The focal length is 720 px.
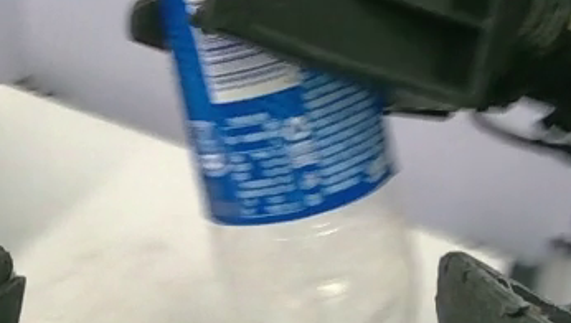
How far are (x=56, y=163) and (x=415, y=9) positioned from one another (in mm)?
687

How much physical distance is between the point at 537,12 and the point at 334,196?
0.314 ft

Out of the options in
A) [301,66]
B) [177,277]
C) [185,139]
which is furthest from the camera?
[185,139]

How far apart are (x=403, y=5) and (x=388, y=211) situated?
64 millimetres

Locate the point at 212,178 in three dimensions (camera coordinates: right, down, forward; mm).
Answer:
(-22, 5, 215)

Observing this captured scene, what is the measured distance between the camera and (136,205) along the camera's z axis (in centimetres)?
76.5

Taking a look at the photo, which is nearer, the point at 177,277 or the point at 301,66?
the point at 301,66

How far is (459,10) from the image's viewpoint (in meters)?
0.209

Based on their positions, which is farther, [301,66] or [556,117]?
[556,117]

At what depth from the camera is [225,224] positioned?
8.62 inches

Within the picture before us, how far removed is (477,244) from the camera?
2.707ft

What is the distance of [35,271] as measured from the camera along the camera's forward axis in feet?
2.167

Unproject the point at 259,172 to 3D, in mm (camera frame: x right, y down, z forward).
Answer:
(-8, 3, 208)

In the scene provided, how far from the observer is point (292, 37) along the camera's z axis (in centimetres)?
18.9

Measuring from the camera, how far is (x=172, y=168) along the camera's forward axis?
2.738ft

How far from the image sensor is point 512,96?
27.0cm

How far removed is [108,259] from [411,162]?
354mm

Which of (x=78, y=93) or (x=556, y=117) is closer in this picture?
(x=556, y=117)

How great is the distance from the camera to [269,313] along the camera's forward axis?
22.7 cm

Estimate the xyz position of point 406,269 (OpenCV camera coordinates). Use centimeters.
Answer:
(3.9, 3.6, 23.6)

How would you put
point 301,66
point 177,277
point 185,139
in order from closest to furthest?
point 301,66 → point 177,277 → point 185,139

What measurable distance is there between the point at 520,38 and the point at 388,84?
7.0 centimetres

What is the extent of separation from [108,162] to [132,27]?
0.627 meters
